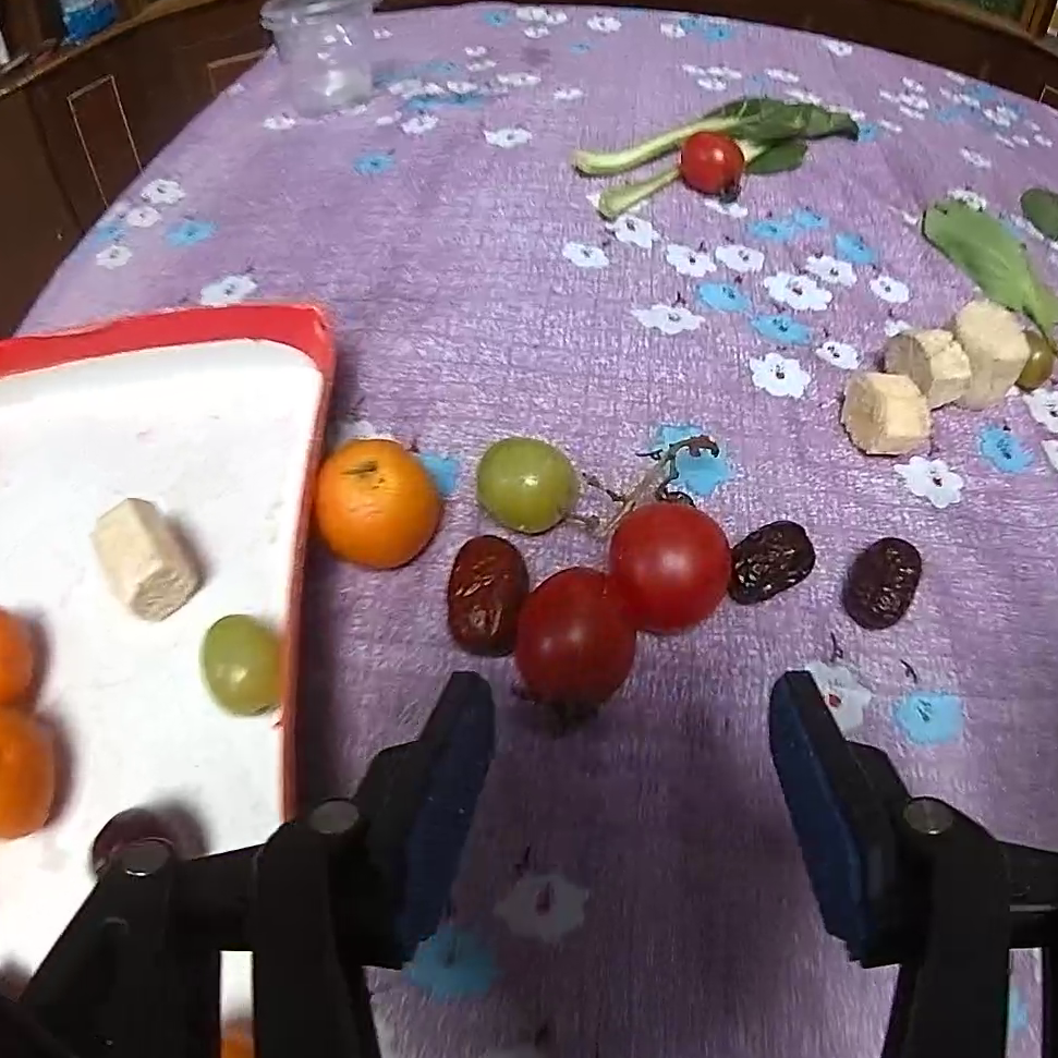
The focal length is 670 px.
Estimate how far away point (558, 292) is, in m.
0.253
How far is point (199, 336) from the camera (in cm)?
19.4
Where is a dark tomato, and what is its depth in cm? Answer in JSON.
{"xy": [671, 550], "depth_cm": 16.5}
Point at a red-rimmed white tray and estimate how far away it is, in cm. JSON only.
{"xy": [199, 412], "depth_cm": 19.8}
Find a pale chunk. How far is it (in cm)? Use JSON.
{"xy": [150, 574], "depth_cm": 14.5}
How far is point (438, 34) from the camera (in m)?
0.430
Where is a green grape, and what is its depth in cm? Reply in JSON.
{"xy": [526, 482], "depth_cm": 18.0}
